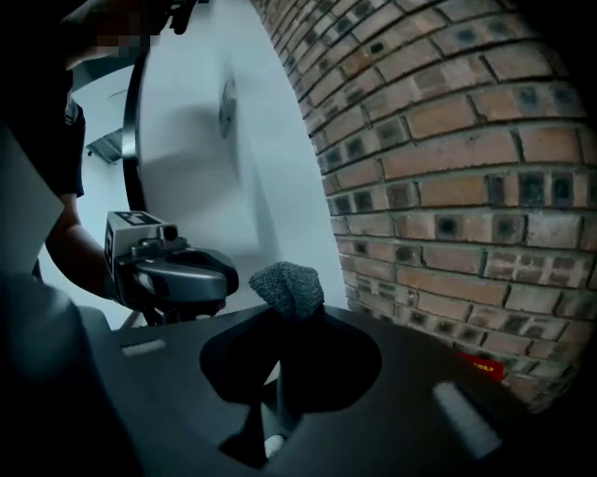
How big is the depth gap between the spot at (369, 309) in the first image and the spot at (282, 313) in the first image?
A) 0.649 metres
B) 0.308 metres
B
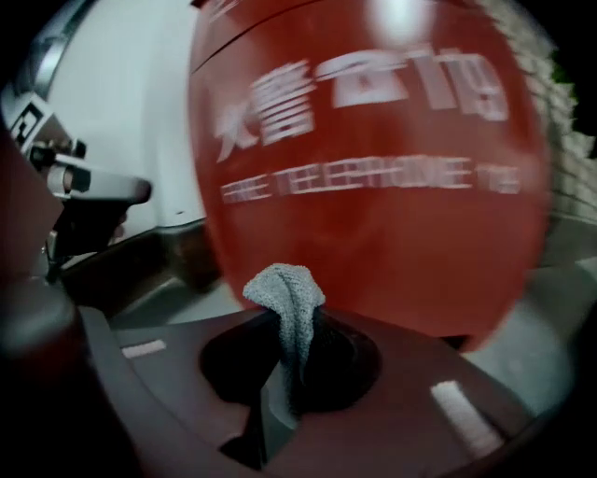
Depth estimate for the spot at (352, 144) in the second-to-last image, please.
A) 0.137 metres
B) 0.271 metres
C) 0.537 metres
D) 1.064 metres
B
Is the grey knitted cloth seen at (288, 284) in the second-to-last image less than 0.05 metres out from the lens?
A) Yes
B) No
B
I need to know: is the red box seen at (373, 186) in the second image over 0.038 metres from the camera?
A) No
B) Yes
B
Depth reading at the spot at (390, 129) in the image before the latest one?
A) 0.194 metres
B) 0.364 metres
A
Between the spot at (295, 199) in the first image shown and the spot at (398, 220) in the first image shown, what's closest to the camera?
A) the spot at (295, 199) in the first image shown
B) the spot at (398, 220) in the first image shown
B
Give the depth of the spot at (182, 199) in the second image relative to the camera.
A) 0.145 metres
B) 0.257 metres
B
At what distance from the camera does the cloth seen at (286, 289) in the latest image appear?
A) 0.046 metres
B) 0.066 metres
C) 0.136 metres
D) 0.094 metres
D
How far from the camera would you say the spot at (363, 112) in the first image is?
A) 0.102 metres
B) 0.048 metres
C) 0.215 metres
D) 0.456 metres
C
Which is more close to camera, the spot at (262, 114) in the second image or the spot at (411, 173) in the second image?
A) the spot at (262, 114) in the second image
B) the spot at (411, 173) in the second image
B
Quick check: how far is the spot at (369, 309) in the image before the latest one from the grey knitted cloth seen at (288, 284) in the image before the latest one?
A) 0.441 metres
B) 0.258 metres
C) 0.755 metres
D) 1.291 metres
A
